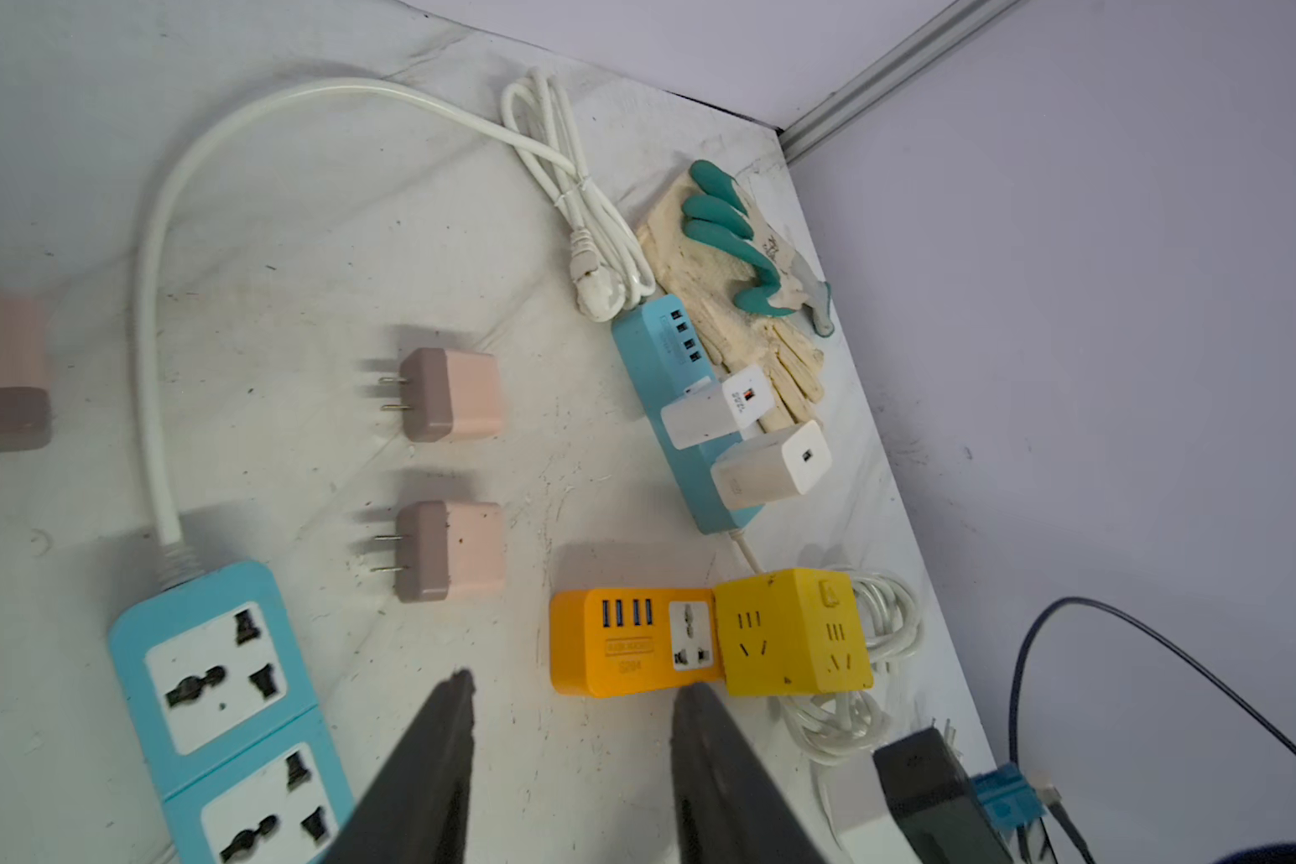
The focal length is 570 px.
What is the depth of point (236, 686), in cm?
19.4
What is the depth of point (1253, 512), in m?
0.466
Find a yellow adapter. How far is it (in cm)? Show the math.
Pixel: (793, 647)
Edge pixels: (720, 644), (861, 623)
Span in pixels = sqrt((861 - 720)^2 + (644 - 623)^2) = 143 px
Actual span: about 8.1 cm
Depth = focal length * actual span / span in pixels = 570 * 8.1 / 143 = 32.3 cm
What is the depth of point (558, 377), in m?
0.363
